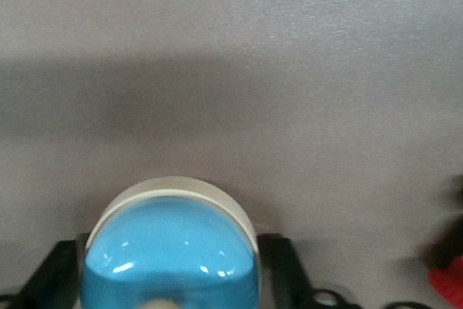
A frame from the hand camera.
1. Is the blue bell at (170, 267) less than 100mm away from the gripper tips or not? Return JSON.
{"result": true}
